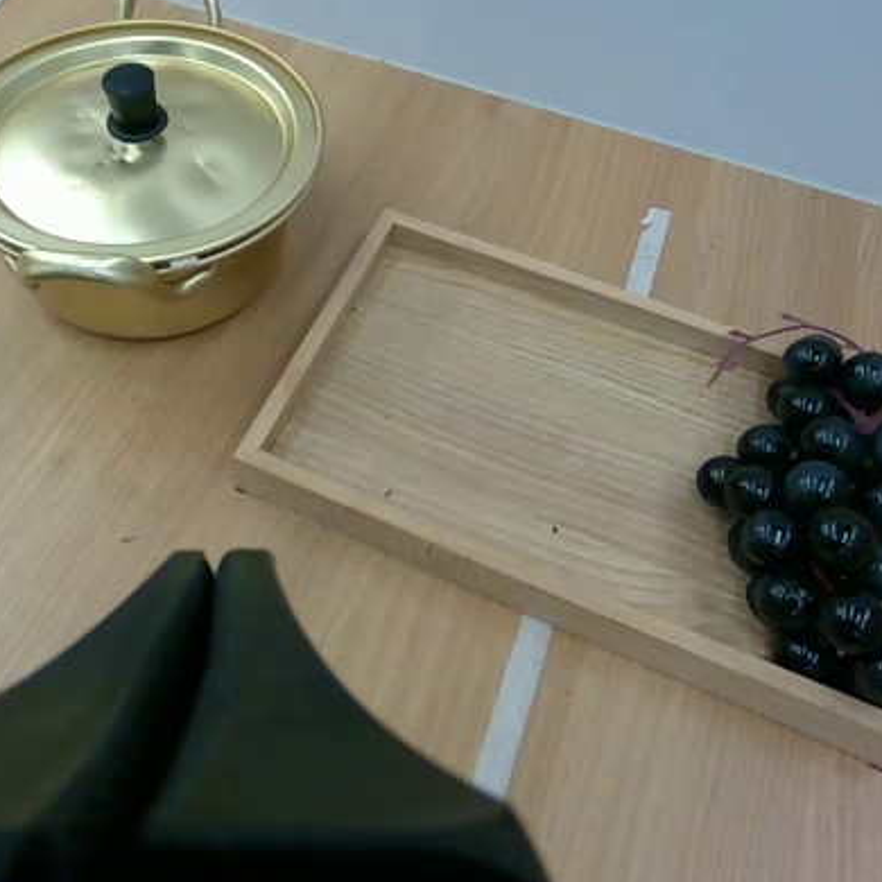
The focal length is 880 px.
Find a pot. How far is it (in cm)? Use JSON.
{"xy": [134, 157], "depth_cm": 38.0}
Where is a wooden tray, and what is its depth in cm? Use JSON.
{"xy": [496, 417], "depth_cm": 38.3}
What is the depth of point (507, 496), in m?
0.360
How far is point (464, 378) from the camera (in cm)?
39.5
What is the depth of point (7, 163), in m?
0.381
